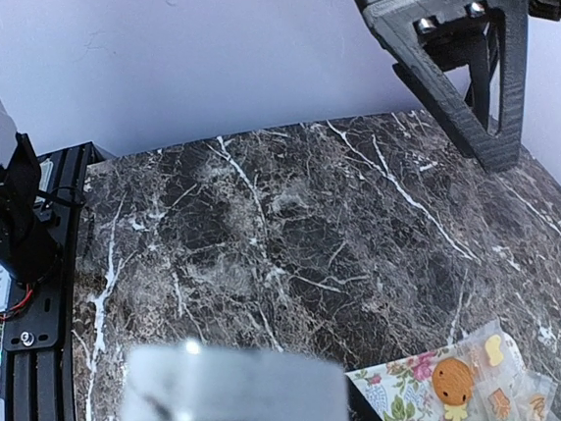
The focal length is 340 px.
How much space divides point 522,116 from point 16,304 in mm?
412

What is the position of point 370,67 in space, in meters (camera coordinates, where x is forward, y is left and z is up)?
(0.490, -0.144, 0.227)

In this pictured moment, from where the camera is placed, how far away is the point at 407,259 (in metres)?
0.330

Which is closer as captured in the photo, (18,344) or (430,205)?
(18,344)

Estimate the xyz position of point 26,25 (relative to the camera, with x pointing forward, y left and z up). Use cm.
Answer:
(29.2, 31.4, 23.7)

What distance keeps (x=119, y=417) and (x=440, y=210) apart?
1.313 ft

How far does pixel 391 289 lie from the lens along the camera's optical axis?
0.306 metres

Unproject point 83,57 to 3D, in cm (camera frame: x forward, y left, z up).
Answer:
(35.5, 25.3, 20.2)

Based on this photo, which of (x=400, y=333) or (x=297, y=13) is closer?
(x=400, y=333)

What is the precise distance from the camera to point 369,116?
50.6cm

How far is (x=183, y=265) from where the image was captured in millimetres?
315

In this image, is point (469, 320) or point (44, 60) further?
point (44, 60)

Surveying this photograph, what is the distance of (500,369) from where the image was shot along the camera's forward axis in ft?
0.754

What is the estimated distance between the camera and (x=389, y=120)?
0.503 meters

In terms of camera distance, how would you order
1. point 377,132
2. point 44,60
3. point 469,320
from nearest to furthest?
1. point 469,320
2. point 44,60
3. point 377,132

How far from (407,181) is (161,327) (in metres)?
0.331

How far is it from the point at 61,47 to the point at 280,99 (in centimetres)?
32.2

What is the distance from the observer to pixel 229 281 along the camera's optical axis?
1.006ft

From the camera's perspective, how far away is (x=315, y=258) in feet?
1.074

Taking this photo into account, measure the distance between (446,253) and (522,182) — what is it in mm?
229

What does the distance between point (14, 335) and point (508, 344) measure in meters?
0.473

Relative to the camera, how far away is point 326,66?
0.468m

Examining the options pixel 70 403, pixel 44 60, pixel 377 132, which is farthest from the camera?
pixel 377 132
